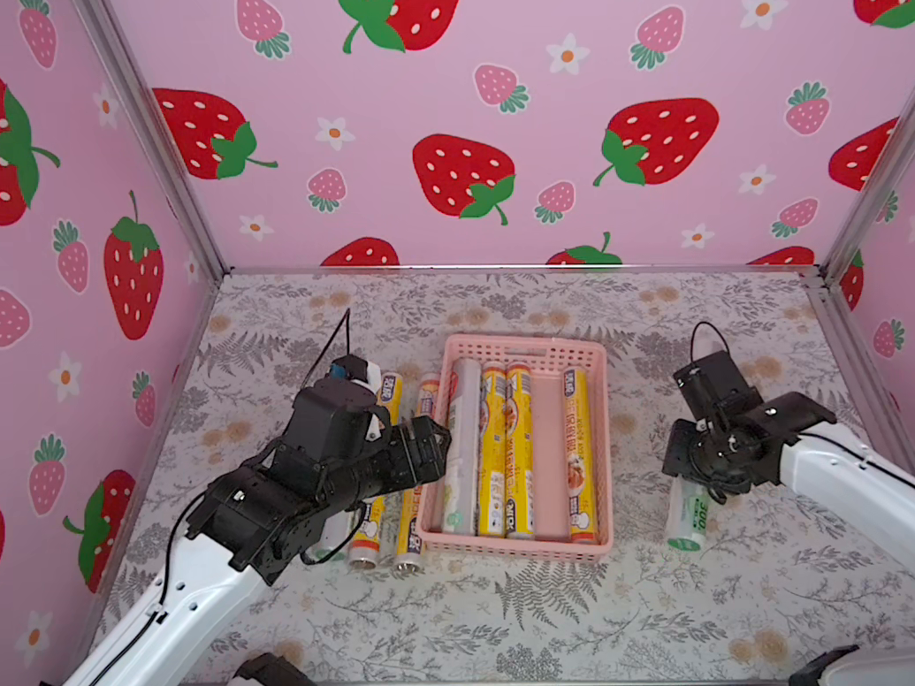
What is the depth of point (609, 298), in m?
1.201
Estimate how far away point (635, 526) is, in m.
0.916
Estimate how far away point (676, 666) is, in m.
0.803
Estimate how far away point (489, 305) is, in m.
1.190
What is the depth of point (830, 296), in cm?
125.0
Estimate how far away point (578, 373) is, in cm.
104.2
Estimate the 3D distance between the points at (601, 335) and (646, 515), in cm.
33.7
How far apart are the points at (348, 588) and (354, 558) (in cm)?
4.2
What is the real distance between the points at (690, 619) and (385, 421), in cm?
53.2
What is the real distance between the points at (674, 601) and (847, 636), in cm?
21.7
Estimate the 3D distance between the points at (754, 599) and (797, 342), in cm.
47.7
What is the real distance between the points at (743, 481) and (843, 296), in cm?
67.4
